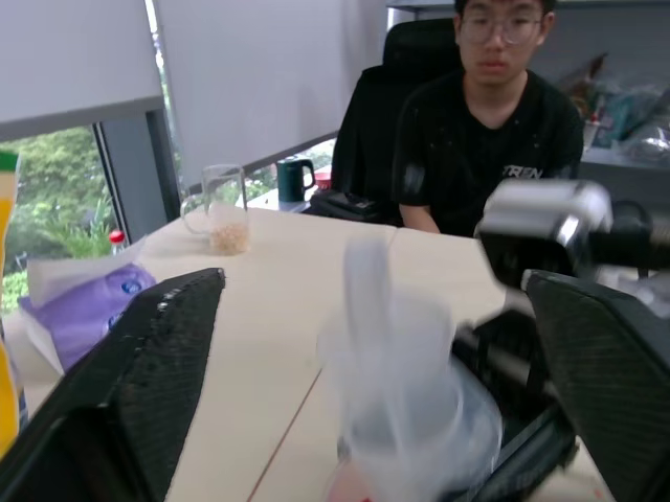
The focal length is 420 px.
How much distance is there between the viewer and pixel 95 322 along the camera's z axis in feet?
1.234

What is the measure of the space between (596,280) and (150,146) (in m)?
0.926

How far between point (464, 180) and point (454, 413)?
85.9 cm

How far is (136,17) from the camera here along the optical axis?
777mm

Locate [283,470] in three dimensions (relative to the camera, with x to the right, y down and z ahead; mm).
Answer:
(-40, 162, 306)

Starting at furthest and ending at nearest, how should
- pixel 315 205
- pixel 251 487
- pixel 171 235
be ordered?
pixel 315 205 → pixel 171 235 → pixel 251 487

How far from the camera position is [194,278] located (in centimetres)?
8.8

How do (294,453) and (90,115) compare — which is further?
(90,115)

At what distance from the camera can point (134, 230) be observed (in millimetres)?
980

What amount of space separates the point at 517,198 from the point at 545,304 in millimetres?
96

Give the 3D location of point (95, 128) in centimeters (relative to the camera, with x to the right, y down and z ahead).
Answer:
(-54.0, -28.2, 91.3)

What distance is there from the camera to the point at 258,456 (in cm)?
31.4

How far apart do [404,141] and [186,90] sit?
0.500m

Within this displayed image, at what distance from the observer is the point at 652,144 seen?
49.16 inches

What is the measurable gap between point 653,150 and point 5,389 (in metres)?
1.604

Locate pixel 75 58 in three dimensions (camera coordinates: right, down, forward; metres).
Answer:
(-0.448, -0.337, 0.697)

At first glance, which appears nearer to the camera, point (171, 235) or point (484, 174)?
point (171, 235)

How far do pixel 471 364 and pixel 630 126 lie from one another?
151.4 centimetres

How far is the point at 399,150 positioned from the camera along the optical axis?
3.117ft

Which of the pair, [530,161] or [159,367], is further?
[530,161]

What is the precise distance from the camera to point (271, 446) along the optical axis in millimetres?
323

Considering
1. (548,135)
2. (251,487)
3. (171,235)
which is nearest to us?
(251,487)

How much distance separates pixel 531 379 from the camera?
0.534 ft
